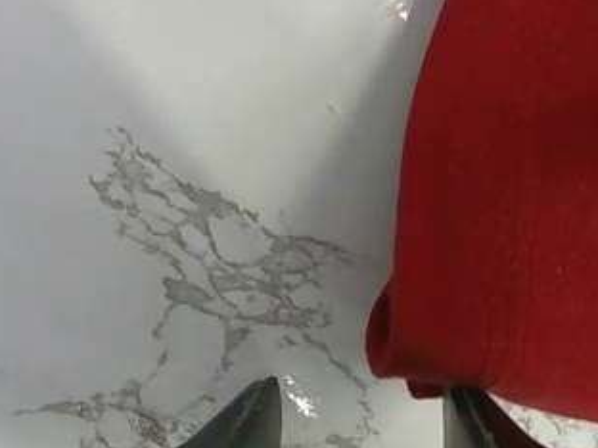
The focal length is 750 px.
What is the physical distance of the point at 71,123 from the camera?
0.13 meters

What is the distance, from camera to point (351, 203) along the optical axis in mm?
142

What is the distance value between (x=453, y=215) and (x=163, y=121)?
5.3 centimetres

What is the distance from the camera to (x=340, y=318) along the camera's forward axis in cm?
14.9

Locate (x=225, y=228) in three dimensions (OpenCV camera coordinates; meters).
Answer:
(-0.013, 0.001, 0.139)

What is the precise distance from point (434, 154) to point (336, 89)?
0.068ft

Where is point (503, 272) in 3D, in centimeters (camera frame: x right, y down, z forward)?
(3.7, 0.9, 13.3)

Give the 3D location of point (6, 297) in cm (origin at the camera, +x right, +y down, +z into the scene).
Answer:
(-5.1, 1.3, 13.6)

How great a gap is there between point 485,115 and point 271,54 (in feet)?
0.13

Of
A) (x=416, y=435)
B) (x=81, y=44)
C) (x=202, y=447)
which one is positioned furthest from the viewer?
(x=416, y=435)

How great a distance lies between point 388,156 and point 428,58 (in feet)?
0.06

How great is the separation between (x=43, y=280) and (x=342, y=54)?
0.07 meters

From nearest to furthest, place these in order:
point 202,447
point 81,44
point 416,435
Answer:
1. point 202,447
2. point 81,44
3. point 416,435

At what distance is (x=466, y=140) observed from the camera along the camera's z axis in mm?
133

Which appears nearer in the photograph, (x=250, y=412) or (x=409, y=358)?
(x=250, y=412)

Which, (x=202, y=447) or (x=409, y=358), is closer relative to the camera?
(x=202, y=447)

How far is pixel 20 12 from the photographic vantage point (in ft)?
0.41

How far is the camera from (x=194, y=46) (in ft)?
0.42

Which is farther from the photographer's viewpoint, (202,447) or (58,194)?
(58,194)

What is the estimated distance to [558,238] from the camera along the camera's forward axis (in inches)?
5.17

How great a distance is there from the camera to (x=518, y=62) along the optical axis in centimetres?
13.0

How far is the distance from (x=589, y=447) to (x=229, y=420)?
0.329 feet

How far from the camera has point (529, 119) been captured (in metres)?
0.13
